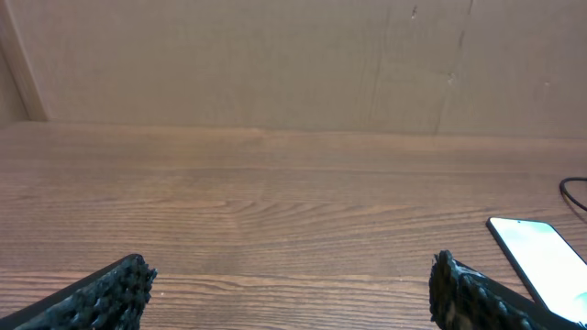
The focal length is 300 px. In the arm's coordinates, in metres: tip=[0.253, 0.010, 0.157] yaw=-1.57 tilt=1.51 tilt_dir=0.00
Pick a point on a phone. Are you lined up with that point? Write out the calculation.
Phone: at (548, 265)
Spot straight below the gripper: below the image
Offset right in the image ≈ 0.281 m
Offset up in the image ≈ 0.156 m
Image right, in the arm's axes = (cos(yaw), sin(yaw)) = (cos(-1.57), sin(-1.57)) = (0.001, -1.000)
Image up, in the arm's axes = (-sin(yaw), cos(yaw)) = (1.000, 0.001)
Move = offset right × image right + offset up × image up = 0.281 × (0.001, -1.000) + 0.156 × (1.000, 0.001) = (0.156, -0.281) m
Goal = tip + move = (0.253, 0.010) + (0.156, -0.281) = (0.409, -0.271) m
Length of the move = √(0.156² + (-0.281)²) = 0.321 m
Lined up (within 0.02 m)? 0.321 ≥ 0.02, so no
